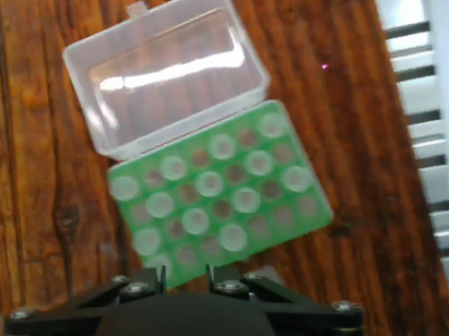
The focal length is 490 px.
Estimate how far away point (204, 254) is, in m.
0.295
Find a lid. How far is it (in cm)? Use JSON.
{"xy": [166, 72], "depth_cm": 44.1}
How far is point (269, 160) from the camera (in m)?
0.295
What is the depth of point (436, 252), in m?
0.417
